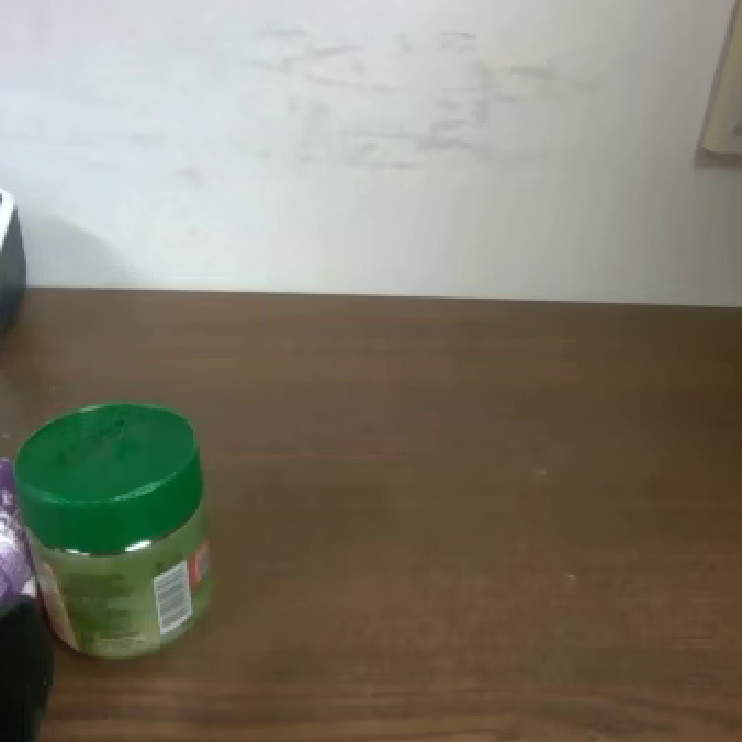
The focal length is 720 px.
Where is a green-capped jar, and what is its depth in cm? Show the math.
Location: (110, 462)
Edge pixels: (97, 406), (138, 653)
Size in pixels = √((138 - 97)² + (653 - 406)²) = 250 px
True size ≈ 10.0 cm
Distance from the camera = focal length × true size / size in pixels = 720 × 10.0 / 250 = 28.8 cm
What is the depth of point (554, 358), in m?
0.559
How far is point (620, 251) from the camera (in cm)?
64.7
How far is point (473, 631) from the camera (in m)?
0.313
